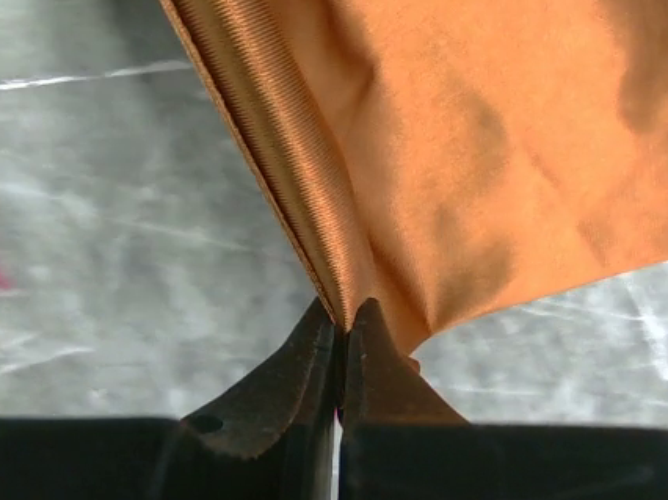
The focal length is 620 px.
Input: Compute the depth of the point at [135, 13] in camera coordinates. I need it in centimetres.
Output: ~15.6 centimetres
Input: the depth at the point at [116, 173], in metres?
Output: ~0.167 metres
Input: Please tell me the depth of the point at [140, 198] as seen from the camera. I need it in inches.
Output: ~6.7 inches
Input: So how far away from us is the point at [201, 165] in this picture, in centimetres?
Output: ~17.2 centimetres
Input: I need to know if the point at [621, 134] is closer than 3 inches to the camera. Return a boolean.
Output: false
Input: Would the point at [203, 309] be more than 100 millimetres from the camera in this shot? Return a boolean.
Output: true
